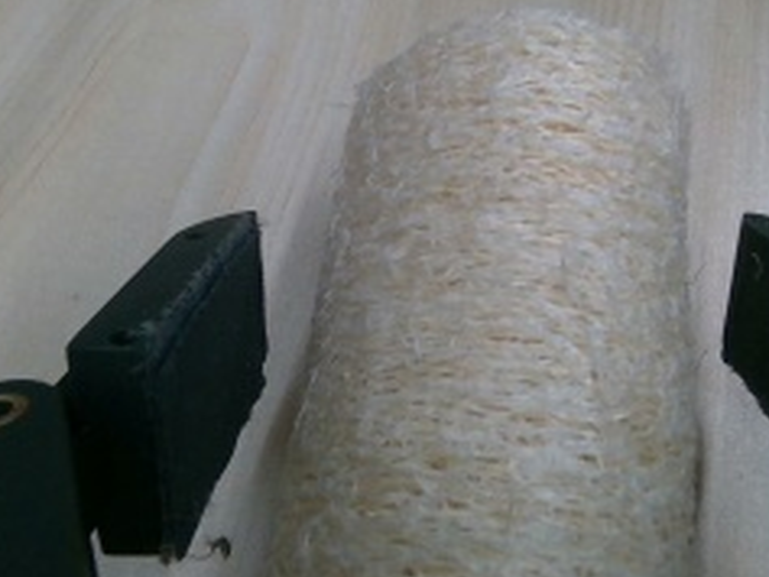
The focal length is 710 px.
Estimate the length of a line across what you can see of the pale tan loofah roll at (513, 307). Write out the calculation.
Real span ≈ 4.2 cm
Edge pixels: (319, 307), (686, 307)
Span in the image = 686 - 319 = 367 px
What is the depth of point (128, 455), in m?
0.065
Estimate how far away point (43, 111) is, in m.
0.139
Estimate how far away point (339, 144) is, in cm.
13.6
